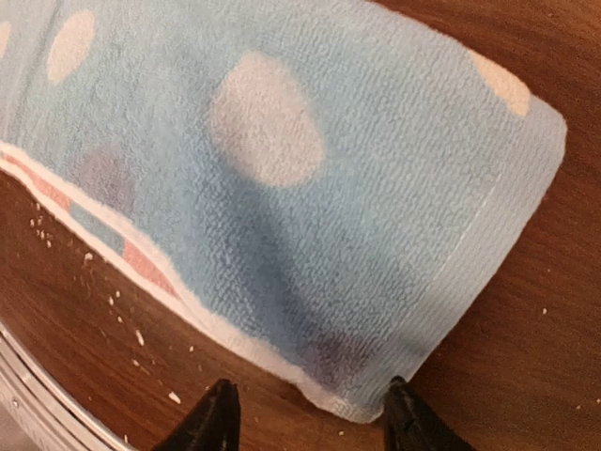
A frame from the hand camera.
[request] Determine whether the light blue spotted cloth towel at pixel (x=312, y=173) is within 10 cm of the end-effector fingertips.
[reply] Yes.
